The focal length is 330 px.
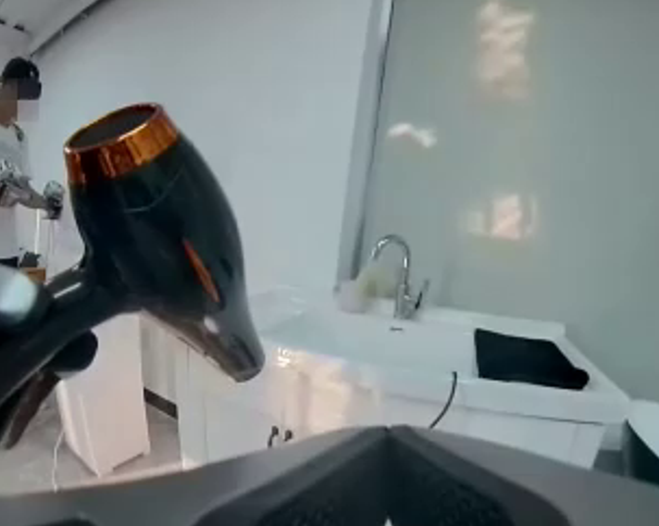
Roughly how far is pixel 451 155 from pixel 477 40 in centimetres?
48.0

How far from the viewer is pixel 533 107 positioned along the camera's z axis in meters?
0.941

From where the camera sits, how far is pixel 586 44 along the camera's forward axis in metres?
0.834

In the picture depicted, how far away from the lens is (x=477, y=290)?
3.451 ft

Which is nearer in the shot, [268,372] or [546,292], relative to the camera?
[268,372]

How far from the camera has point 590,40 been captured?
82.5 centimetres

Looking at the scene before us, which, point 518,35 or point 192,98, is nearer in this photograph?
point 518,35

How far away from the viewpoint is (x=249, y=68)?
1.295 meters

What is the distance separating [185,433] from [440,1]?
1757 mm

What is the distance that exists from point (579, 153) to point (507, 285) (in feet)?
1.732

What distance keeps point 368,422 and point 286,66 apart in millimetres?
1279

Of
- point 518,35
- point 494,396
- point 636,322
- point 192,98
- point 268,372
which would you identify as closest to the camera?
point 494,396

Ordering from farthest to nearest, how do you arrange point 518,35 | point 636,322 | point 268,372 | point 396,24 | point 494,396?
point 396,24
point 518,35
point 636,322
point 268,372
point 494,396

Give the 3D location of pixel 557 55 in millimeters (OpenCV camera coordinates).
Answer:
(795, -765, 887)

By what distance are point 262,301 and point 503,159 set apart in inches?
37.24

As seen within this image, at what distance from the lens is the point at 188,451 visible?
2.769 feet

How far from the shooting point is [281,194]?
1.219 m

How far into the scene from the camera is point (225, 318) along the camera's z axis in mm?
221

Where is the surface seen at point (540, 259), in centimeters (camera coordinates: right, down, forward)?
(70.1, -1.2, 95.5)

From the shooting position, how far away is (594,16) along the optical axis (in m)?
0.805

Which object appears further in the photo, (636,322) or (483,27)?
(483,27)

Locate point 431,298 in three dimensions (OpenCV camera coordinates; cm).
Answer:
(36.2, 12.9, 112.3)

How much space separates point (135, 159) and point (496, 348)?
2.780ft
